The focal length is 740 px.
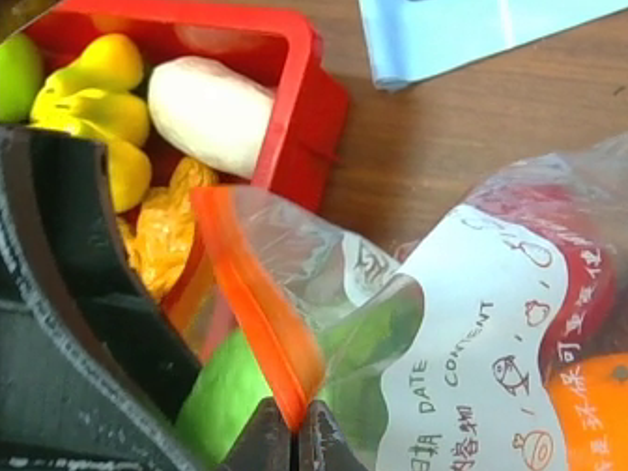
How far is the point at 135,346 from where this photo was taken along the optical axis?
0.226 m

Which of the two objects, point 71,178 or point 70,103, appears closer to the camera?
point 71,178

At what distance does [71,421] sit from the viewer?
0.173 m

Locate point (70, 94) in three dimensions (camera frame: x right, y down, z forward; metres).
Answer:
(-0.140, -0.080, 0.432)

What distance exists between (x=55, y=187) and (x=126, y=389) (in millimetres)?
80

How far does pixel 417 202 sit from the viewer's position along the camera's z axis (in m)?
0.416

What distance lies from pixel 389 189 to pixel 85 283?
23.4cm

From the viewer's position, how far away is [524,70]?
1.304 feet

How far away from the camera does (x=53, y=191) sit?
0.225 meters

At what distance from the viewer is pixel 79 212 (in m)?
0.228

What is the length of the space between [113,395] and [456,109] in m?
0.292

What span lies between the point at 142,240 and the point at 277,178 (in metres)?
0.142

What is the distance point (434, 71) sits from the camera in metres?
0.422

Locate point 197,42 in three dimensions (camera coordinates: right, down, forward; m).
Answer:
(-0.068, -0.111, 0.443)

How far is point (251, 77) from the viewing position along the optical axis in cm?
46.7

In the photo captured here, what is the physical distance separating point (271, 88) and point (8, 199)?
1.053 feet

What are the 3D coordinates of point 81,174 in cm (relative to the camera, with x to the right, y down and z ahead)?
(-7.2, -1.8, 23.1)

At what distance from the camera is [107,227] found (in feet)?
0.760
